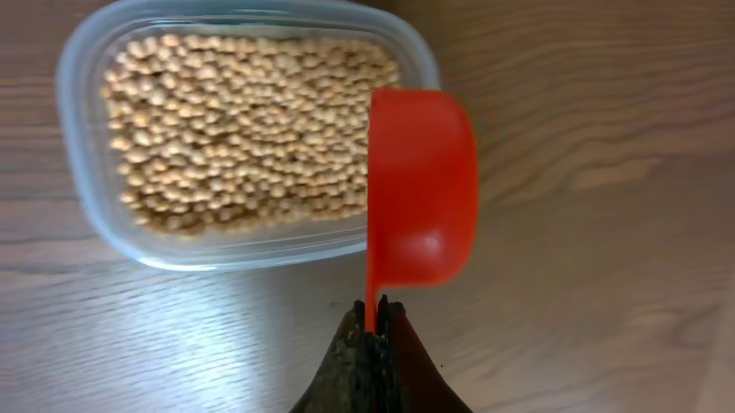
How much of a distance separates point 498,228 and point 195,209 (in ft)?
0.787

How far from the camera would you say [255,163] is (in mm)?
187

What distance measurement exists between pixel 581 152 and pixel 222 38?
301 mm

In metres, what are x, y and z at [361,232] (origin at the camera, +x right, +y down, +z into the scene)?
(-0.002, 0.015, 0.202)

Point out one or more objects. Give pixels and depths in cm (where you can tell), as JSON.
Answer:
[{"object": "red plastic scoop", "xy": [419, 182], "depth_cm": 9.2}, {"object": "clear rounded-rectangular plastic tub", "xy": [84, 196]}]

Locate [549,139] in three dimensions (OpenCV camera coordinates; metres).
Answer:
(0.154, -0.055, 0.309)

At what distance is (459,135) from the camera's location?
0.316ft

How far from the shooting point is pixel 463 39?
26.0cm

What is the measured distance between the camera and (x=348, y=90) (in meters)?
0.193

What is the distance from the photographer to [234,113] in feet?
0.580

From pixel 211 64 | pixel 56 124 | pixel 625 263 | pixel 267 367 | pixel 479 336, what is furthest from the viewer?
pixel 625 263

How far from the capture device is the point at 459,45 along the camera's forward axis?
0.260 metres

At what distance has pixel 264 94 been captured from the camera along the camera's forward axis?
0.181 metres

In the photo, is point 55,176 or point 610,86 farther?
point 610,86

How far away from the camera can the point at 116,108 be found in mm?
152

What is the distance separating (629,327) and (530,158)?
268 millimetres

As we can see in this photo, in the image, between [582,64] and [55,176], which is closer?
[55,176]

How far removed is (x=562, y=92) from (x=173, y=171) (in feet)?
0.951
